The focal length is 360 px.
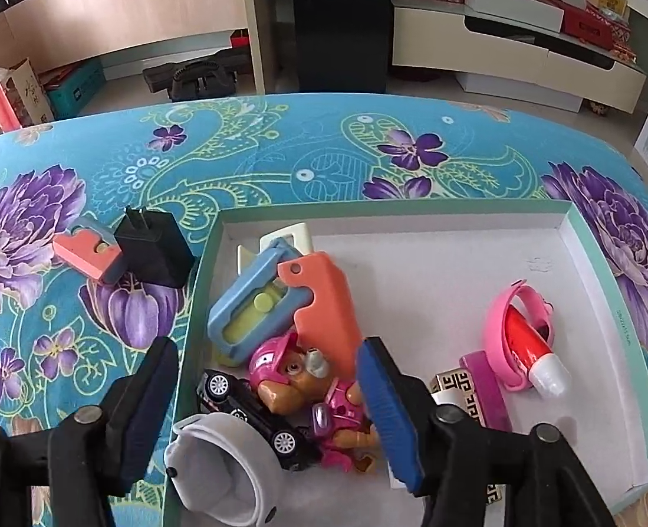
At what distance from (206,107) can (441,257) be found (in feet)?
0.982

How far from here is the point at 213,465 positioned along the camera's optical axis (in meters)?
0.153

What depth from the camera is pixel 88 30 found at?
103.4 centimetres

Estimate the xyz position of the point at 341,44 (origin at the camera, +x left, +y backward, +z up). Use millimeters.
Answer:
(-86, -1069, 737)

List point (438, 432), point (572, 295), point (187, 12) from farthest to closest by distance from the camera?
point (187, 12)
point (572, 295)
point (438, 432)

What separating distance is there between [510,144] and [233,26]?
124.3 centimetres

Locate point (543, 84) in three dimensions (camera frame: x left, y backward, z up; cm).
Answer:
(-93.3, -115.0, 70.0)

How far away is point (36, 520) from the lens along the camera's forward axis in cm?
12.5

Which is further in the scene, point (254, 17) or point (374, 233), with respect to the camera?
point (254, 17)

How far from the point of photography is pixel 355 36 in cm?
104.2

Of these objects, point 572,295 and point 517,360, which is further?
point 572,295

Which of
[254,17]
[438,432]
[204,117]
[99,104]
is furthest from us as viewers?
[99,104]

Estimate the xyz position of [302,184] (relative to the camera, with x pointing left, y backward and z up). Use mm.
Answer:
(17, -298, 66)

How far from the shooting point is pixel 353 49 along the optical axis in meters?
1.080

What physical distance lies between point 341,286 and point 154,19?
145.8cm

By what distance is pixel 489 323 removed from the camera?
0.654ft

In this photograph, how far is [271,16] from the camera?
104.4 centimetres

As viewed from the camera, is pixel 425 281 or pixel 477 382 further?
pixel 425 281

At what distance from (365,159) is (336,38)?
0.988 metres

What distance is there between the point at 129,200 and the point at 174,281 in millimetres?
110

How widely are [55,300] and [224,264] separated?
0.143 metres

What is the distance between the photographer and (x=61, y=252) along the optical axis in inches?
9.23

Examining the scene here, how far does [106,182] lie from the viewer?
0.991 ft
